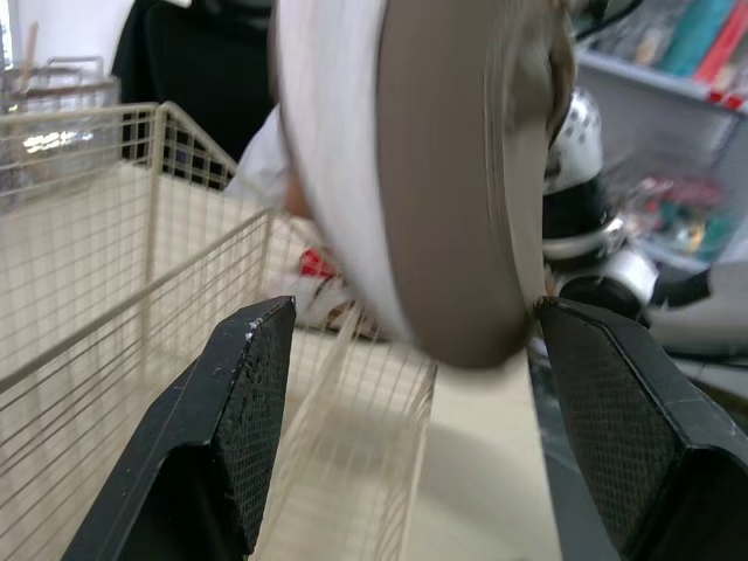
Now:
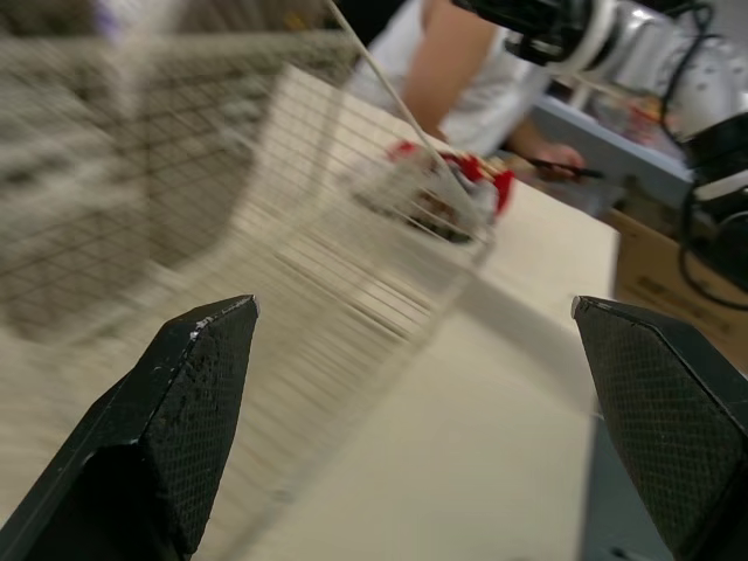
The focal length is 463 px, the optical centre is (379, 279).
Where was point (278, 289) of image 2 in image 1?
hidden
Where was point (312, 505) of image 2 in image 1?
out of view
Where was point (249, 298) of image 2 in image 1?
on the gripper
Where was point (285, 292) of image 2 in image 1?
hidden
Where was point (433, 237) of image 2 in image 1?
[360, 343]
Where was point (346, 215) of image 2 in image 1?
hidden
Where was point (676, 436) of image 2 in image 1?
on the gripper
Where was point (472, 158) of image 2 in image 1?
hidden
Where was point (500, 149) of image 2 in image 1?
hidden
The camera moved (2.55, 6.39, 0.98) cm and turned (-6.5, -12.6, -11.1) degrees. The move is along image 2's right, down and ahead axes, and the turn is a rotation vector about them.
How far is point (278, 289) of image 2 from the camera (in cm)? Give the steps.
In image 1: hidden, so can't triangulate
Depth by eye ≈ 36.2 cm
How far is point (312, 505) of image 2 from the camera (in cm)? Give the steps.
In image 1: out of view, so can't triangulate
Depth by eye ≈ 24.5 cm
